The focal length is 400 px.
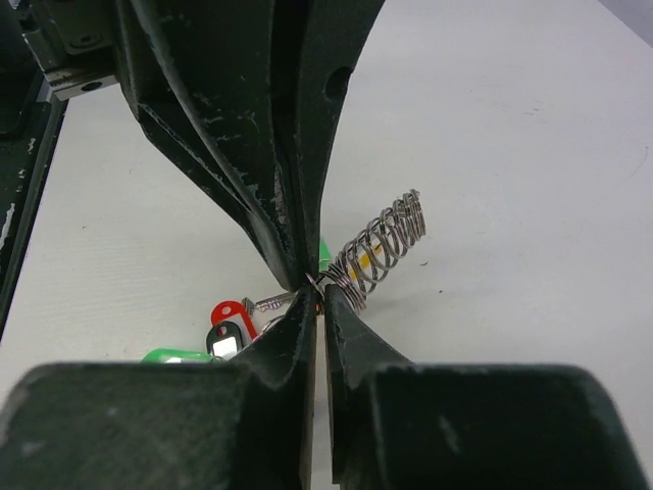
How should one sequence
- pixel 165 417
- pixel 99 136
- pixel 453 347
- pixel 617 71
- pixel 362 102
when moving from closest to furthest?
pixel 165 417, pixel 453 347, pixel 99 136, pixel 362 102, pixel 617 71

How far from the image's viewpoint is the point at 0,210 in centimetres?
27.3

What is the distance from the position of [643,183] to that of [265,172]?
1.356ft

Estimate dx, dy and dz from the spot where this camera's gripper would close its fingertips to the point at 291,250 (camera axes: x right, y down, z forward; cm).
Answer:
(-0.9, -1.5, -2.2)

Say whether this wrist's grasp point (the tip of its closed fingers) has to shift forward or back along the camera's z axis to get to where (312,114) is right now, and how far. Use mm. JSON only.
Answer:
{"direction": "back", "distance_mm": 55}

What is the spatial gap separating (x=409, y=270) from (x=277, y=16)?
0.756 ft

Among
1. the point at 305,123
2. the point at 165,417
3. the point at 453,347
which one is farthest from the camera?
the point at 453,347

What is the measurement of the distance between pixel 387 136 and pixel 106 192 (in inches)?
9.39

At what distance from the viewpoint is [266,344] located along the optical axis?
8.8 cm

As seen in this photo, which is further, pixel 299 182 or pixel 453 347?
pixel 453 347

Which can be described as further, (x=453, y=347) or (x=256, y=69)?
(x=453, y=347)

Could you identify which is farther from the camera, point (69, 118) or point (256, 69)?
point (69, 118)

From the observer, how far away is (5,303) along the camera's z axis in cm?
23.9

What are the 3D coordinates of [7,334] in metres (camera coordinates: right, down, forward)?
(-0.185, 0.051, 0.228)

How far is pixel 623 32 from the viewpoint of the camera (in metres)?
0.55

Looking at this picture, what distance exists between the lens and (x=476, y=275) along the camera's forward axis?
28.7 centimetres

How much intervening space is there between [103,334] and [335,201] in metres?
0.18

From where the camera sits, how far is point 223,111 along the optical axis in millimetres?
77

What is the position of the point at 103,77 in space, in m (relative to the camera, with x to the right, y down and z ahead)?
(-0.065, -0.049, 0.114)

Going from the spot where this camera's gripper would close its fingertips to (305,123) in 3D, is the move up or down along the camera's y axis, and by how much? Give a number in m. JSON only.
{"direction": "up", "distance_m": 0.046}

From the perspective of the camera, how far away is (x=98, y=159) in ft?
1.03

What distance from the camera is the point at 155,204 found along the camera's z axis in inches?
11.54

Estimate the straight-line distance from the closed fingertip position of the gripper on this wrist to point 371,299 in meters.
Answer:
0.12

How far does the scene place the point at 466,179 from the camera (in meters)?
0.34

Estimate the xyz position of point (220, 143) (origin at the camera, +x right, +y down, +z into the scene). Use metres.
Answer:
(-0.022, -0.022, 0.083)

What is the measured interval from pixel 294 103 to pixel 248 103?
0.01m
